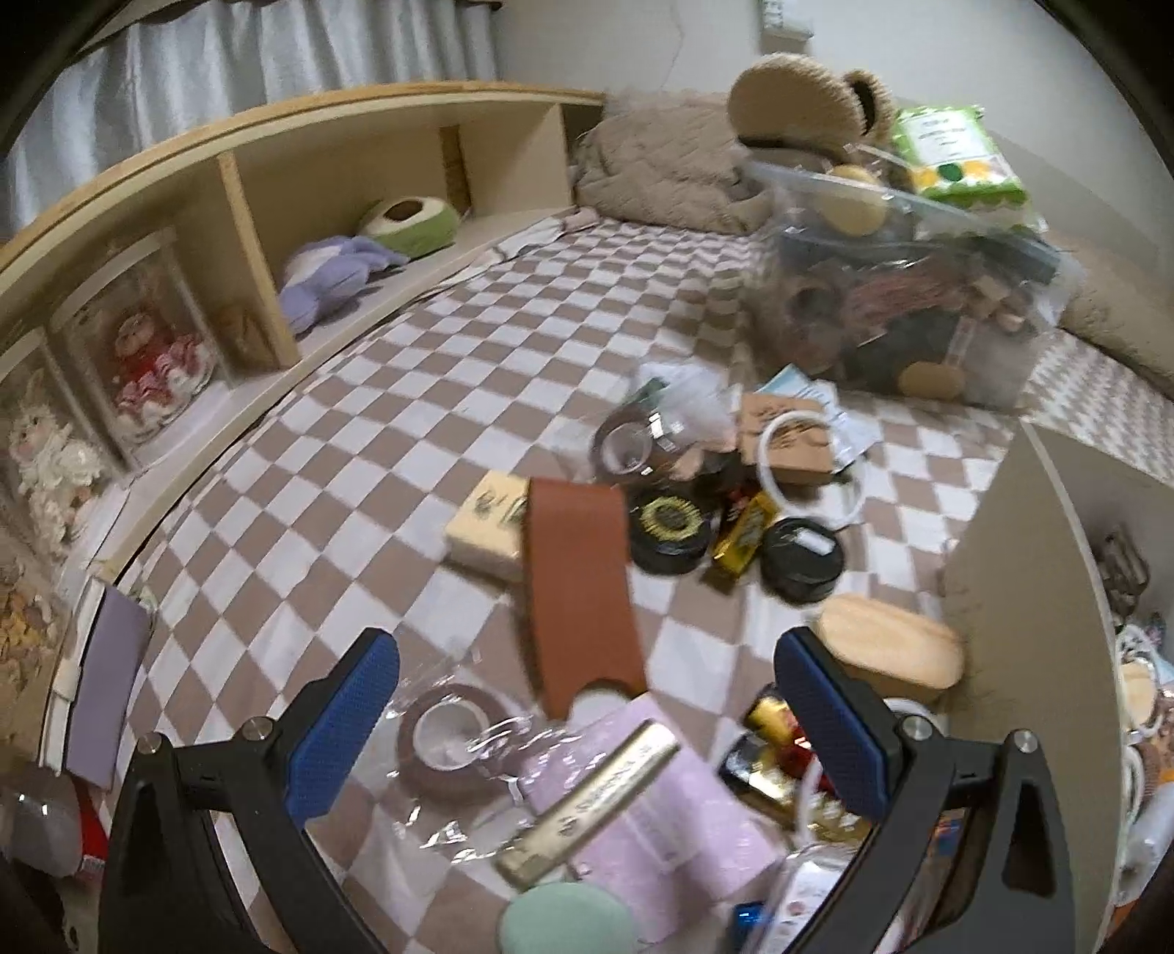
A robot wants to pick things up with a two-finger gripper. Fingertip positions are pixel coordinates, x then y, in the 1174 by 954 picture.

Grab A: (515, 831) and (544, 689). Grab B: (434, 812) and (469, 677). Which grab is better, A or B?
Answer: B

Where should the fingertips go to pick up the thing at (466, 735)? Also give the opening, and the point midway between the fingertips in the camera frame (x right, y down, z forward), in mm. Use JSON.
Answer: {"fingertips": [[412, 807], [518, 687]], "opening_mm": 70, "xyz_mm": [-47, 98, 158]}

